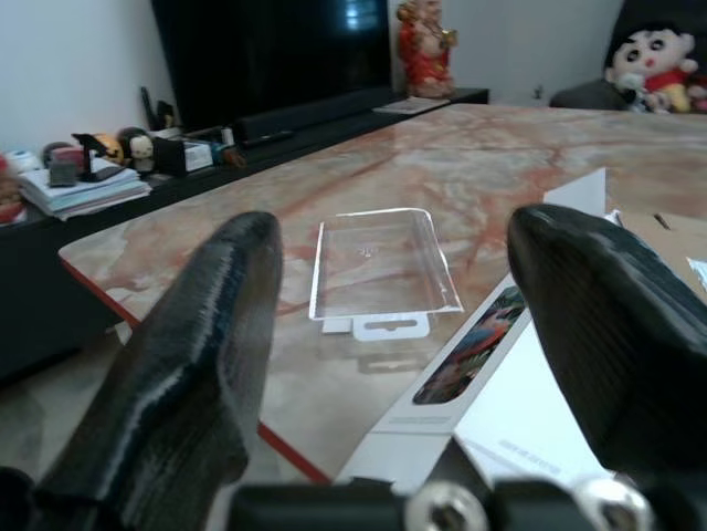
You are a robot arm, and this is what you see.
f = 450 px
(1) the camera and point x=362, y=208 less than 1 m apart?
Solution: Yes.
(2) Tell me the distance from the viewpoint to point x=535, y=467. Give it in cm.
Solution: 16.5 cm from the camera.
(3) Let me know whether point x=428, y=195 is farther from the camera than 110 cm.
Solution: No.
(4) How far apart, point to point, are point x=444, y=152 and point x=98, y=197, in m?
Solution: Somewhere around 0.836 m.
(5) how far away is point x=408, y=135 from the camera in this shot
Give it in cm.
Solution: Its depth is about 81.0 cm.
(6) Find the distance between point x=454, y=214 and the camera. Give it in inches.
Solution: The depth is 18.6 in.
